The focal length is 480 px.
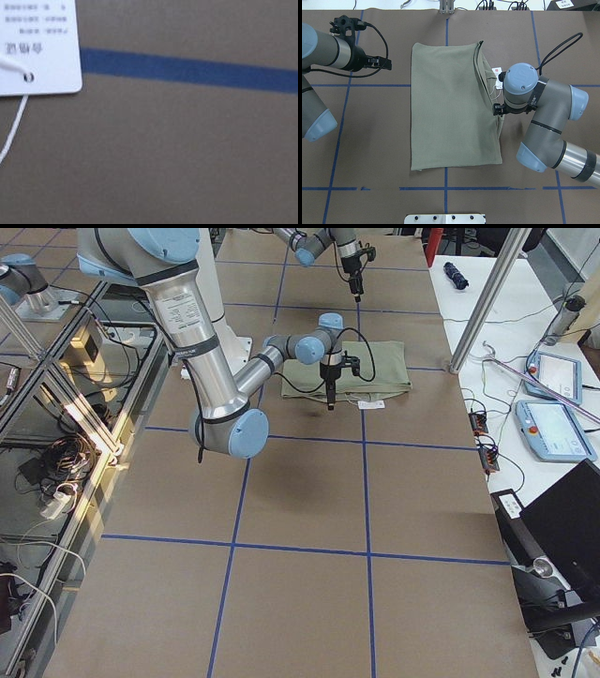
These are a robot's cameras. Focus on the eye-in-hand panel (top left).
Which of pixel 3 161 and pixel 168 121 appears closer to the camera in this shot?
pixel 3 161

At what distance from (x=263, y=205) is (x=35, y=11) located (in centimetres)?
12.0

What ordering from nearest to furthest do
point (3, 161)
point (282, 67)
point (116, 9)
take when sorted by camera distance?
point (3, 161)
point (116, 9)
point (282, 67)

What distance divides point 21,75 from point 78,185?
1.82 inches

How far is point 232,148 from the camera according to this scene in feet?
0.665

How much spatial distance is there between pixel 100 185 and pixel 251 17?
9.6 centimetres

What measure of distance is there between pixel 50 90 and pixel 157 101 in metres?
0.043

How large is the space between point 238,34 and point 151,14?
0.038 m

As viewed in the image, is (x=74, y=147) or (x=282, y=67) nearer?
(x=74, y=147)

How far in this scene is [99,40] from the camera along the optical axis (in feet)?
0.628

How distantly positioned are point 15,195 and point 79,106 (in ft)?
0.136

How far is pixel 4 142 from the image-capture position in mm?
174

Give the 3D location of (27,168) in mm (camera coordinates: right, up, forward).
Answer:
(-45, -21, 175)

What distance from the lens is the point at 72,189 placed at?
17.9cm

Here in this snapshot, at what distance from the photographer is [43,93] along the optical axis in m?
0.180

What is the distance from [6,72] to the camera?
0.176m

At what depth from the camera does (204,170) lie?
19.7 centimetres

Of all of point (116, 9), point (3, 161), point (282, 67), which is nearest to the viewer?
point (3, 161)

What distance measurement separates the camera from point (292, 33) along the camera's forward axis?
0.219 m

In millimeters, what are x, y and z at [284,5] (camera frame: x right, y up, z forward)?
(57, 45, 220)

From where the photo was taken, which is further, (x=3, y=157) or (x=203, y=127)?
(x=203, y=127)

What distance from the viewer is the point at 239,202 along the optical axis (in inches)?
7.88

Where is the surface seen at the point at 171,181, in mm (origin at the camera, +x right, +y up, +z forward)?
(9, -28, 192)
